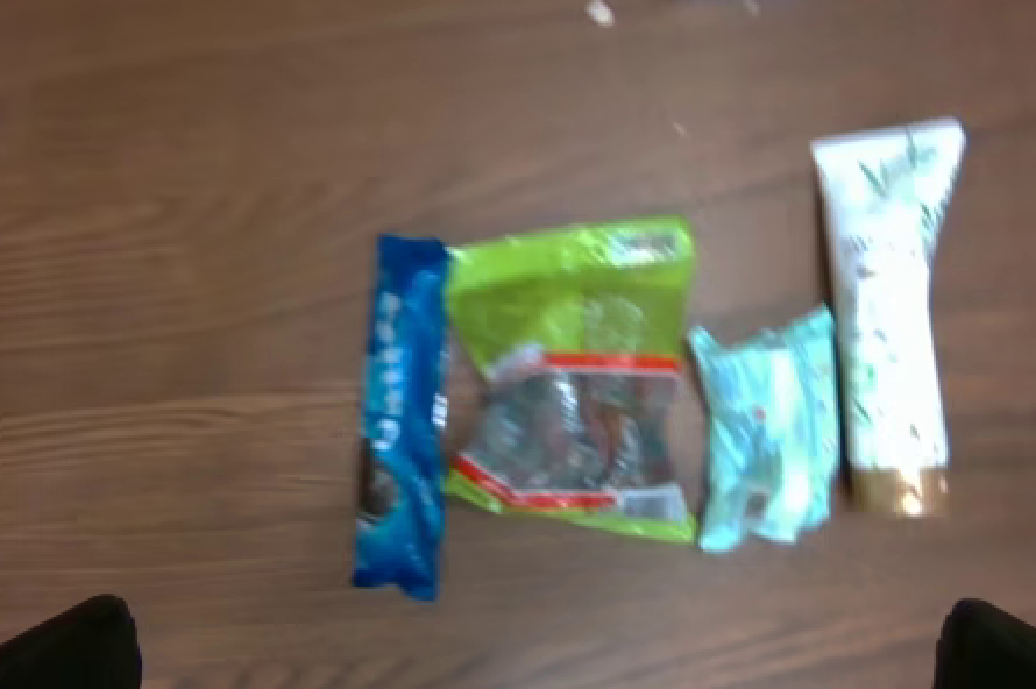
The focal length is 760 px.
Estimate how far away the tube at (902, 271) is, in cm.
42.5
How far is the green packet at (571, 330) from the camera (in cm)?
42.1
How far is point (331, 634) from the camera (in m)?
0.44
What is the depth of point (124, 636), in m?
0.09
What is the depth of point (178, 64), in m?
0.46
